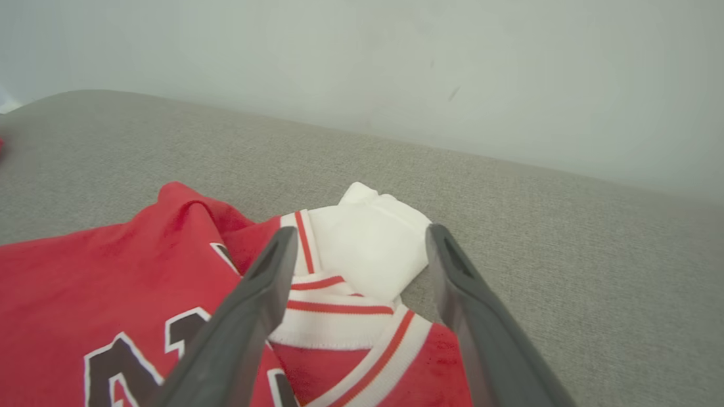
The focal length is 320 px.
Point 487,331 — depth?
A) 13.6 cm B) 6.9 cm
B) 6.9 cm
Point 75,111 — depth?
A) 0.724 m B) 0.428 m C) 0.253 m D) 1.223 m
B) 0.428 m
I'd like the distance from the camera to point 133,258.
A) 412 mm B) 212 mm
B) 212 mm
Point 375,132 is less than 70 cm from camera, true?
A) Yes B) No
A) Yes
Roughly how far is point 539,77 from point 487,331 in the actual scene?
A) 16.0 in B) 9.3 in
A) 16.0 in
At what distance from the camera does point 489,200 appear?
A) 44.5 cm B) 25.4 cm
B) 25.4 cm
